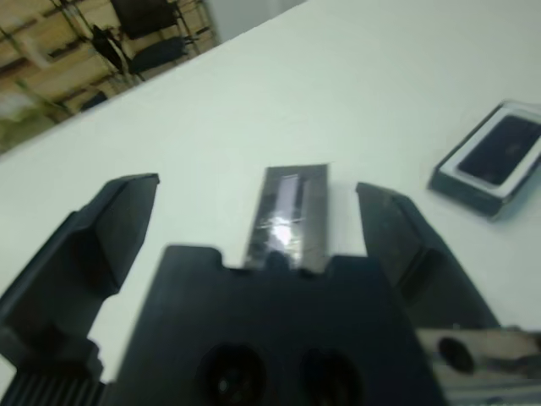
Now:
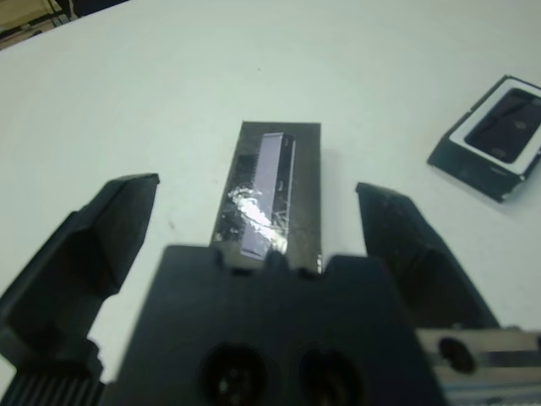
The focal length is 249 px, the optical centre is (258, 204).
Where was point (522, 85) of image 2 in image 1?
[520, 109]
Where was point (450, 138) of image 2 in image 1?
[441, 169]
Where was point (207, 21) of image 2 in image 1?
[238, 80]
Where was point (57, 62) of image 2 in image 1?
[123, 126]
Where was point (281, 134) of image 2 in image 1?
[296, 175]
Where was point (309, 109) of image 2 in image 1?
[323, 149]
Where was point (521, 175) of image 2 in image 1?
[504, 198]
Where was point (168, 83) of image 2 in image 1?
[209, 137]
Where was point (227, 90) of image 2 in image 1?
[255, 139]
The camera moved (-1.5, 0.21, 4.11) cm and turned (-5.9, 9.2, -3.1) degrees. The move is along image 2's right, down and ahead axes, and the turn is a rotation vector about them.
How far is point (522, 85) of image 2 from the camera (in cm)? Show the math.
Same point in image 1: (520, 109)
Lens distortion: too large to triangulate
Depth by eye ≈ 17.6 cm
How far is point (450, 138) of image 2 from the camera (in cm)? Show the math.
Same point in image 1: (441, 169)
Lens distortion: small
Without the rotation = (441, 169) rotated by (5.9, -9.2, 3.1) degrees = (390, 155)
Disparity in x = 390 - 450 = -60 px
Pixels from centre = 390 - 258 = 132 px
Depth = (focal length × move right - pixels from centre × move ahead) / disparity = (249 × (-1.5) - 132 × 4.11) / (-60) = (-373.5 - 542.52) / (-60) = -916.02 / (-60) = 15.3 cm
